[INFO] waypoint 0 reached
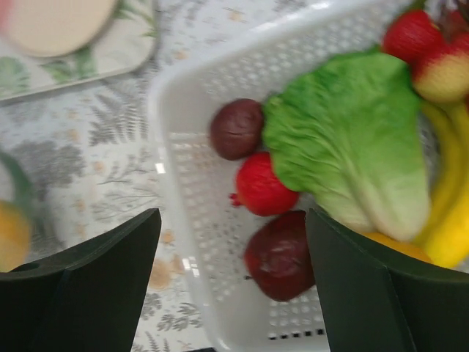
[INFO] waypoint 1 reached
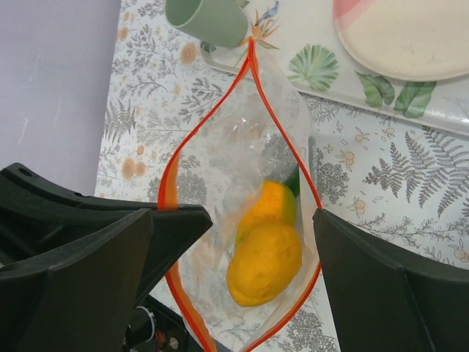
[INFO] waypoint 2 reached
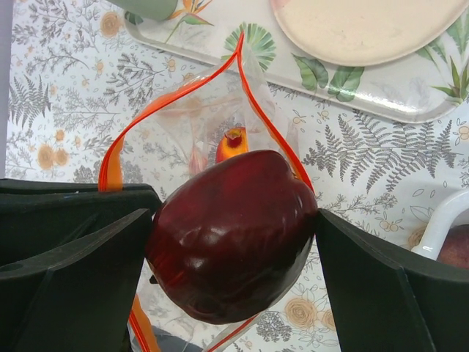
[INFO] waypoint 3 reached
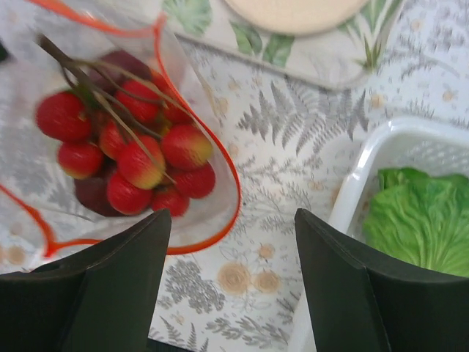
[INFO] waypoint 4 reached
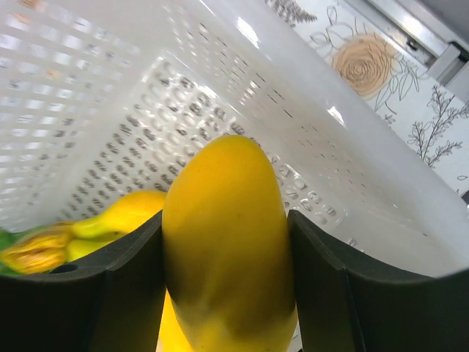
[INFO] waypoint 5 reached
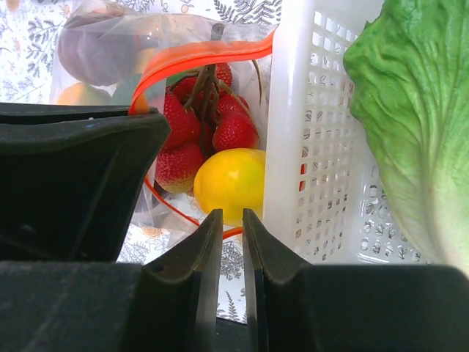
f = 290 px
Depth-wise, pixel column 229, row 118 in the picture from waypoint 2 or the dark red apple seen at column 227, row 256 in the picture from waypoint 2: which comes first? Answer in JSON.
{"answer": "dark red apple seen at column 227, row 256 in the picture from waypoint 2"}
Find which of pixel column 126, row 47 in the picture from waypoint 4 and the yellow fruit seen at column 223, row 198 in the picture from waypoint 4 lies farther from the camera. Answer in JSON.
{"answer": "pixel column 126, row 47 in the picture from waypoint 4"}
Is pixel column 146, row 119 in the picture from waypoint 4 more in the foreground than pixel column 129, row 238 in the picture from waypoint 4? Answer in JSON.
{"answer": false}
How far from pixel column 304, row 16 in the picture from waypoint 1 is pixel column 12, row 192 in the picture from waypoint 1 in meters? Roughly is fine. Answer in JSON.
{"answer_m": 0.38}
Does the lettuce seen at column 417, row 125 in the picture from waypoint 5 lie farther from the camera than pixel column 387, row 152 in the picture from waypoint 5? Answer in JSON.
{"answer": false}
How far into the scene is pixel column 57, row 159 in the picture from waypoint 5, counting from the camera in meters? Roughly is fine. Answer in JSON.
{"answer_m": 0.09}
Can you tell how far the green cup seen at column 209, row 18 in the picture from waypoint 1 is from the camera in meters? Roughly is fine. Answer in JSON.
{"answer_m": 0.37}
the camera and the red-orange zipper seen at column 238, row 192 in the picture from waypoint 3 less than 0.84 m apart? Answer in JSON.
{"answer": true}
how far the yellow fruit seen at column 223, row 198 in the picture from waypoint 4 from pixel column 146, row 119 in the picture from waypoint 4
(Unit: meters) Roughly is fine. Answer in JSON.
{"answer_m": 0.14}
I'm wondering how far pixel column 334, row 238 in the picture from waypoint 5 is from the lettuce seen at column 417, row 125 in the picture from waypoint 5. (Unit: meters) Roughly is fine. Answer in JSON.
{"answer_m": 0.11}
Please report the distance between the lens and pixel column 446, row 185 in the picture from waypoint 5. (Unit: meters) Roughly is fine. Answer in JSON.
{"answer_m": 0.13}
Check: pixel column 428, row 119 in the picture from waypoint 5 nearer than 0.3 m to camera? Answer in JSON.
{"answer": true}
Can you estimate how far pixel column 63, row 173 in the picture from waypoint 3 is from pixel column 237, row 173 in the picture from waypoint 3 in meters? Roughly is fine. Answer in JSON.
{"answer_m": 0.24}
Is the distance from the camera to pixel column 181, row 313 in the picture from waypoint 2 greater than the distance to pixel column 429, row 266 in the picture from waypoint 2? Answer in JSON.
{"answer": true}
